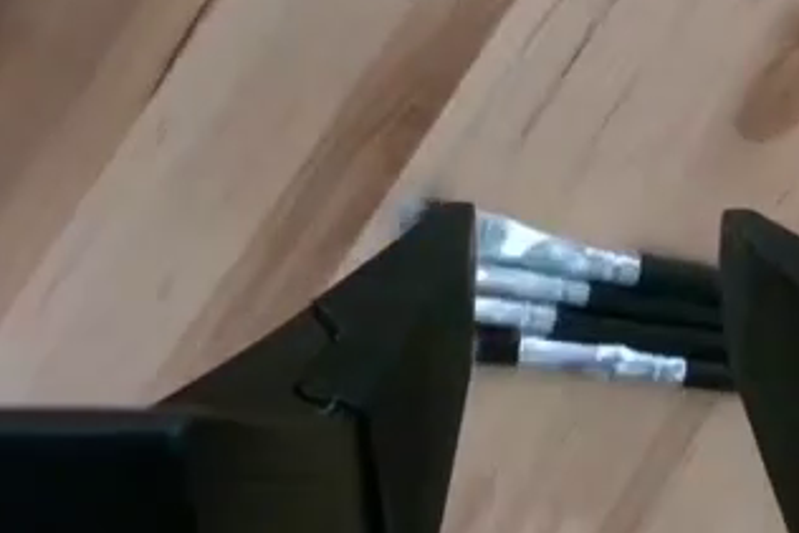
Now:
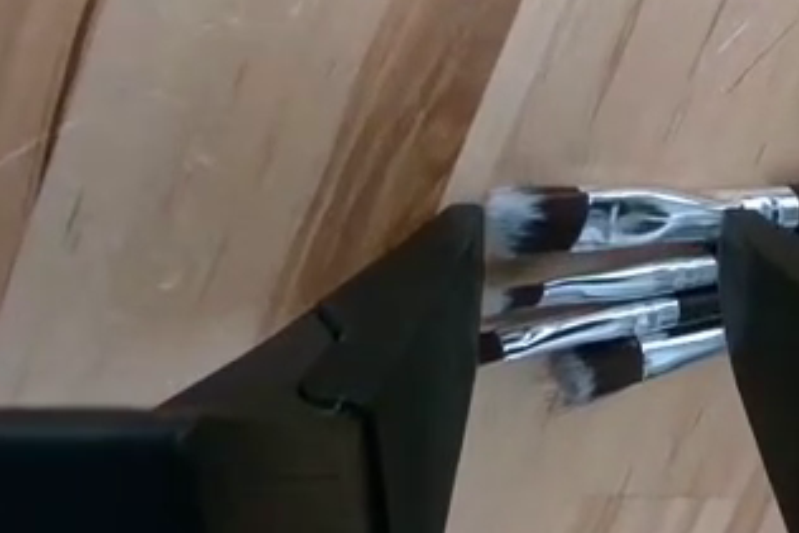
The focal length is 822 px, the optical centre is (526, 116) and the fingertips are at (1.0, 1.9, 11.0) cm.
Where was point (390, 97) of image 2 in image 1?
[373, 104]
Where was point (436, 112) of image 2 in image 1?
[400, 124]
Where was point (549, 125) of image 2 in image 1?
[481, 155]
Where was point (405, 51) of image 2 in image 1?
[390, 75]
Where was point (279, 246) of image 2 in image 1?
[281, 180]
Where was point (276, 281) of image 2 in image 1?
[273, 204]
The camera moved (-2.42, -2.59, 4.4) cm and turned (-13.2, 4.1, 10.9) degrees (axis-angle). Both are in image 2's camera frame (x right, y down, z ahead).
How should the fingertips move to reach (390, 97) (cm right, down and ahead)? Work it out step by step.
Same point in image 1: (373, 104)
Lens distortion: small
Corrected for the turn = (373, 104) rotated by (13.2, -4.1, -10.9) degrees = (288, -53)
Disparity in y = -53 - 97 = -150 px
Pixels from centre = -53 - 116 = -169 px
Depth = (focal length * move down - pixels from centre * move ahead) / disparity = (822 * (-2.59) - (-169) * 4.4) / (-150) = (-2128.98 - (-743.6)) / (-150) = -1385.38 / (-150) = 9.2 cm
Right of the camera = (x - centre x) * depth / focal length = (390 - 526) * 9.2 / 822 = -1.5 cm
Down from the camera = (y - centre y) * depth / focal length = (97 - 116) * 9.2 / 822 = -0.2 cm
From the fingertips = (right, down, depth) - fingertips = (-1.5, -0.2, 9.2) - (1.0, 1.9, 11.0) = (-2.5, -2.1, -1.8) cm
Between the fingers? no
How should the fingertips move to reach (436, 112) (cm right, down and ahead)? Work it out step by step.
Same point in image 1: (400, 124)
Lens distortion: small
Corrected for the turn = (400, 124) rotated by (13.2, -4.1, -10.9) degrees = (321, -38)
Disparity in y = -38 - 112 = -150 px
Pixels from centre = -38 - 116 = -154 px
Depth = (focal length * move down - pixels from centre * move ahead) / disparity = (822 * (-2.59) - (-154) * 4.4) / (-150) = (-2128.98 - (-677.6)) / (-150) = -1451.38 / (-150) = 9.7 cm
Right of the camera = (x - centre x) * depth / focal length = (436 - 526) * 9.7 / 822 = -1.1 cm
Down from the camera = (y - centre y) * depth / focal length = (112 - 116) * 9.7 / 822 = 0.0 cm
From the fingertips = (right, down, depth) - fingertips = (-1.1, 0.0, 9.7) - (1.0, 1.9, 11.0) = (-2.1, -1.9, -1.3) cm
Between the fingers? no
